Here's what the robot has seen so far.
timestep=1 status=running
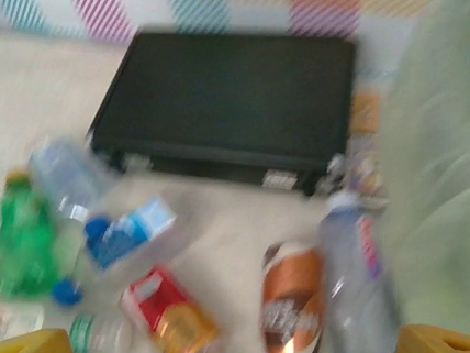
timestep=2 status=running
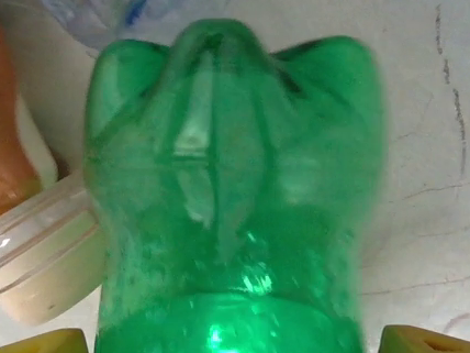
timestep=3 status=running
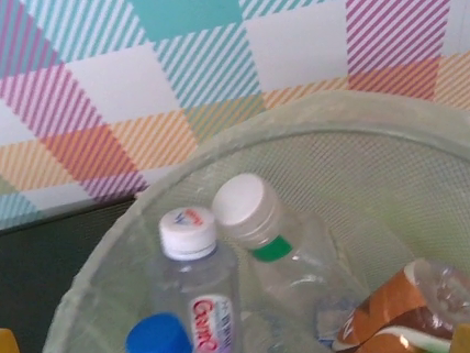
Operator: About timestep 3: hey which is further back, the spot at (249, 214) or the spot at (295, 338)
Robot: It would be the spot at (295, 338).
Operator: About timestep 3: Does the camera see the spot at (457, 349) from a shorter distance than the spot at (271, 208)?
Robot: Yep
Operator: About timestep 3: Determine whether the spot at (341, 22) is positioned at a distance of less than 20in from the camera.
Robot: Yep
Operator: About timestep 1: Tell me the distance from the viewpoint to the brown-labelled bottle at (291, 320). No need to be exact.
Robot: I'd estimate 14in.
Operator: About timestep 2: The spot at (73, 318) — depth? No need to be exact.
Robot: It's about 5in away.
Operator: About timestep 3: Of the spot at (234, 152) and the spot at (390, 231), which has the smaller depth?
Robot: Going with the spot at (234, 152).
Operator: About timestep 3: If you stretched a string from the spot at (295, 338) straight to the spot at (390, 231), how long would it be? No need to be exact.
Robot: Approximately 4in.
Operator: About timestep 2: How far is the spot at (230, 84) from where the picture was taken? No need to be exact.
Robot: I'd say 3in.
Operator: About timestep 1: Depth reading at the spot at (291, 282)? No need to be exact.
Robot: The depth is 15in.
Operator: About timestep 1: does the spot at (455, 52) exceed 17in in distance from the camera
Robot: Nope
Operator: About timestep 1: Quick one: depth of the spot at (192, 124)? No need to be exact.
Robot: Roughly 19in.
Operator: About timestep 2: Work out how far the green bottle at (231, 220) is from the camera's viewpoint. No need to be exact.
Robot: It's about 3in away.
